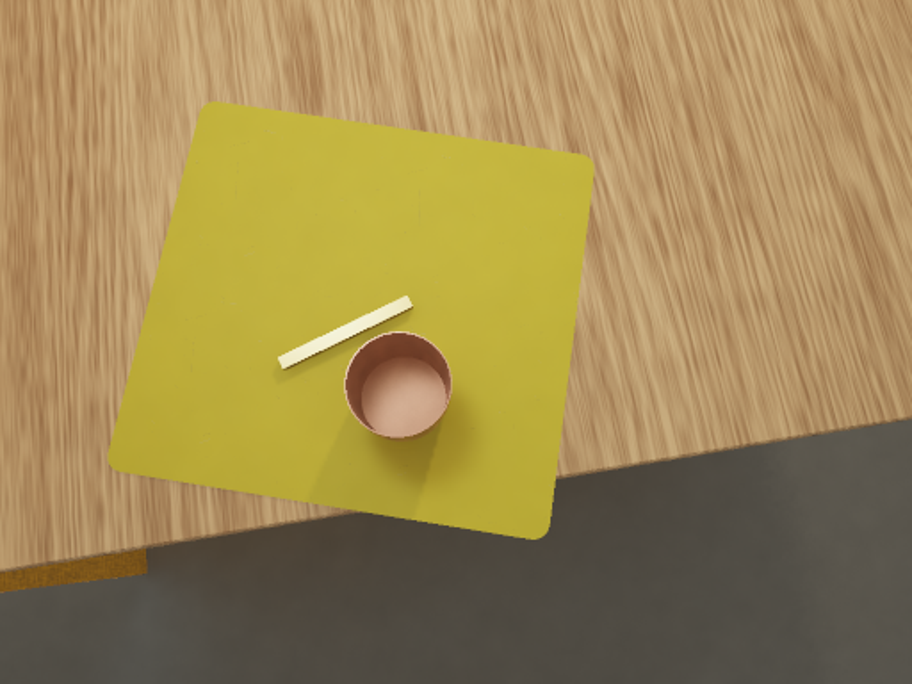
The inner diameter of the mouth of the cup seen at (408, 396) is 9 centimeters.
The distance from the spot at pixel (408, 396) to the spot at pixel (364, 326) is 8 centimeters.
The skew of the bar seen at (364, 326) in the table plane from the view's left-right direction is 27 degrees.
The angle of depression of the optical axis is 76 degrees.
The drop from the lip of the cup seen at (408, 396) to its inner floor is 7 centimeters.
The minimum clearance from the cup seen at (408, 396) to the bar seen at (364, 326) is 3 centimeters.
